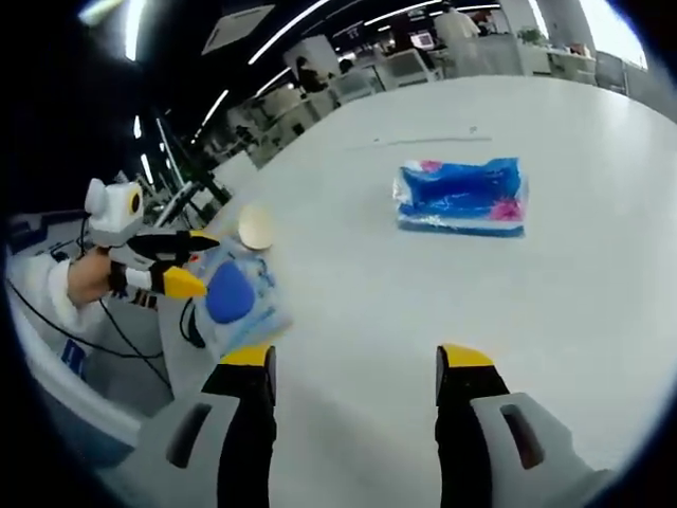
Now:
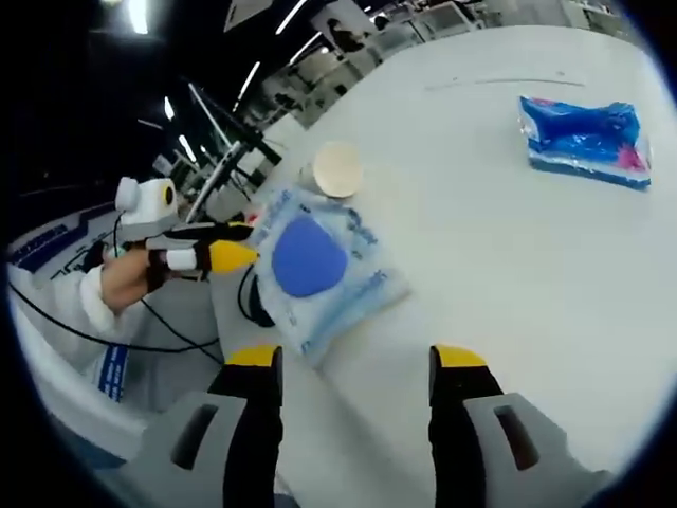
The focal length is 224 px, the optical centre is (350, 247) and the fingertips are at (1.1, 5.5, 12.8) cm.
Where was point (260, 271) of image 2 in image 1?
[197, 301]
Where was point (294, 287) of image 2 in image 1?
[218, 315]
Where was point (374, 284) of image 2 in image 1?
[268, 316]
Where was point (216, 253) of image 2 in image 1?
[168, 280]
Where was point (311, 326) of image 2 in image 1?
[226, 346]
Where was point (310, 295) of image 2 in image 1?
[228, 322]
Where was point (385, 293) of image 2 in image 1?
[275, 323]
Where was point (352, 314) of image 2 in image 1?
[251, 336]
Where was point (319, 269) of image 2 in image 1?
[236, 303]
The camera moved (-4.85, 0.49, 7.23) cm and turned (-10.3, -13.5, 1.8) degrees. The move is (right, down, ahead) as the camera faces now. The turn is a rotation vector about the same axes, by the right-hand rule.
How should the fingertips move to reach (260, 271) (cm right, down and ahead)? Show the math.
Match in image 1: (197, 301)
Lens distortion: too large to triangulate
Estimated depth ≈ 24.6 cm
Right of the camera ≈ -10.5 cm
Down from the camera ≈ 2.8 cm
Offset = (right, down, depth) - fingertips = (-10.5, 2.8, 24.6) - (1.1, 5.5, 12.8) = (-11.6, -2.7, 11.8) cm
If I closed now, would that point be between the fingertips? no
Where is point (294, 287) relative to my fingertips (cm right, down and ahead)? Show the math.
Match in image 1: (218, 315)
Lens distortion: too large to triangulate
Estimated depth ≈ 20.7 cm
Right of the camera ≈ -5.4 cm
Down from the camera ≈ 3.8 cm
Offset = (right, down, depth) - fingertips = (-5.4, 3.8, 20.7) - (1.1, 5.5, 12.8) = (-6.5, -1.7, 7.9) cm
If I closed now, would that point be between the fingertips? no
